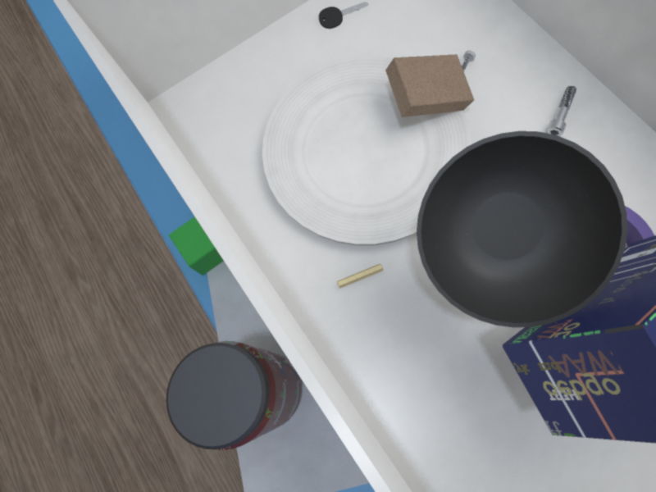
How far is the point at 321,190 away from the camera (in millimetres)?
455

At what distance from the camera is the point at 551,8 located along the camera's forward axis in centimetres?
46.7

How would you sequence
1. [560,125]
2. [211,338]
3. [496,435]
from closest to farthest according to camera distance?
1. [496,435]
2. [560,125]
3. [211,338]

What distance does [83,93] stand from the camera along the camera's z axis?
524 mm

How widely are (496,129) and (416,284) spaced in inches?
7.06

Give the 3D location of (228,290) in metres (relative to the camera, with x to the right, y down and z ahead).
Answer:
(-0.095, 0.043, 0.443)

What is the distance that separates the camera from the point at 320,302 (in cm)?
42.9

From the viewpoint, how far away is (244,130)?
487 mm

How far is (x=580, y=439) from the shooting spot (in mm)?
380

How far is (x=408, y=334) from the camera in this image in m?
0.415

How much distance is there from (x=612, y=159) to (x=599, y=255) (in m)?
0.199

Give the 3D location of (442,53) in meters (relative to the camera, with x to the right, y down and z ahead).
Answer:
(0.122, -0.205, 0.494)

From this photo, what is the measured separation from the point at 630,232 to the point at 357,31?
34.0 centimetres

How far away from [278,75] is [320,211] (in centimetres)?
17.0

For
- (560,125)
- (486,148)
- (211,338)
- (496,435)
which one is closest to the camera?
(486,148)

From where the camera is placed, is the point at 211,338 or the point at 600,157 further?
the point at 211,338

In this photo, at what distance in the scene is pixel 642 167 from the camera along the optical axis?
440mm

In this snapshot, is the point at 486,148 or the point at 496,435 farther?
the point at 496,435

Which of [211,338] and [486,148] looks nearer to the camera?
[486,148]

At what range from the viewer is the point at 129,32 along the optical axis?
42.6cm

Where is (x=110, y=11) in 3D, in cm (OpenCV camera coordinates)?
(-18.8, -20.2, 40.0)

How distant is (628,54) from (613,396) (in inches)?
13.07

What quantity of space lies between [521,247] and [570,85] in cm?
22.7
